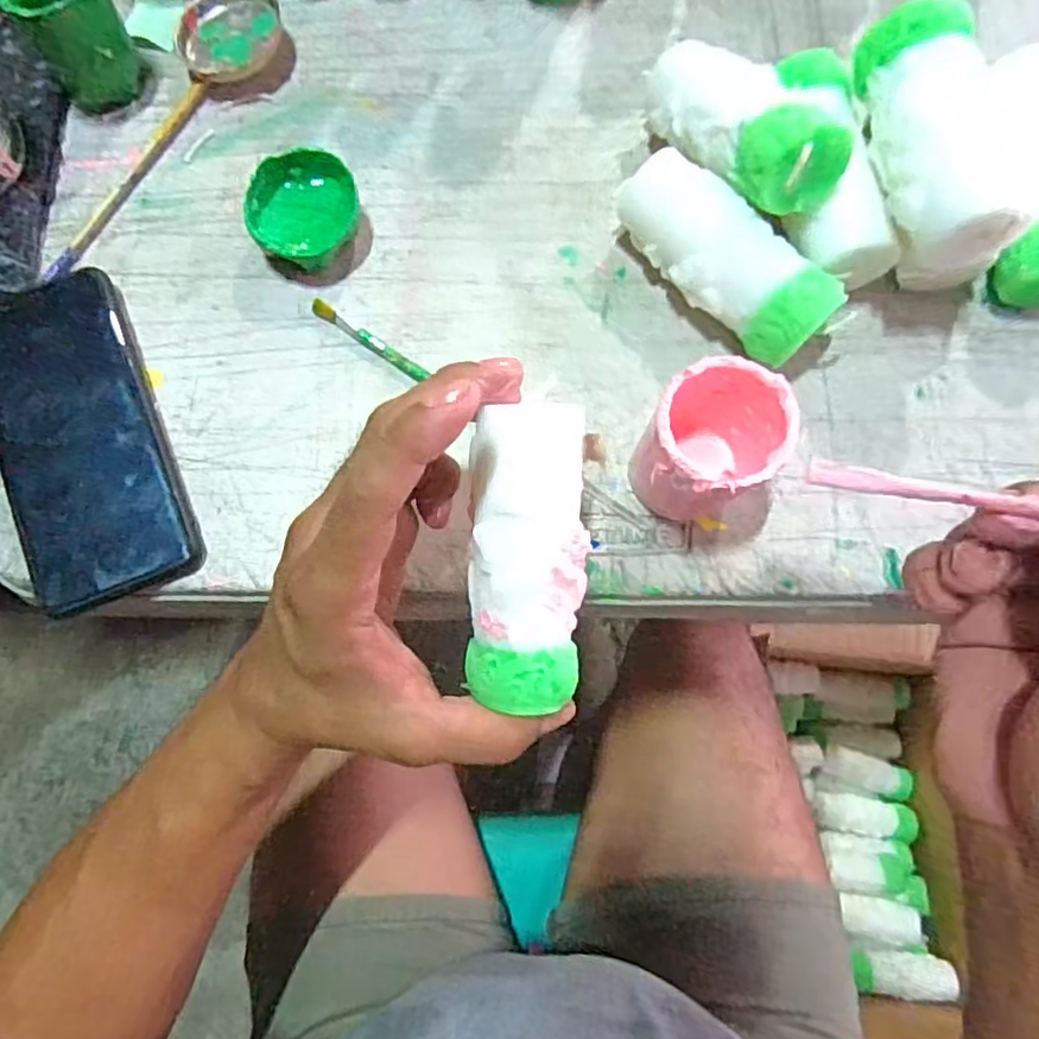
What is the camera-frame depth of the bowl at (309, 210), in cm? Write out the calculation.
Opposite edges: (303, 147), (304, 273)
Physical span parallel to the image plane: about 6.2 cm
Span in the image = sqrt((304 - 303)^2 + (273 - 147)^2) = 126 px
Focal length: about 720 px
Distance from the camera = focal length * physical span / span in the image = 720 * 6.2 / 126 = 35.4 cm
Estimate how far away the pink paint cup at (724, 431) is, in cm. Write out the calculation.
Opposite edges: (639, 441), (798, 440)
Physical span parallel to the image plane: about 6.6 cm
Span in the image = sqrt((798 - 639)^2 + (441 - 440)^2) = 159 px
Distance from the camera = focal length * physical span / span in the image = 720 * 6.6 / 159 = 29.9 cm
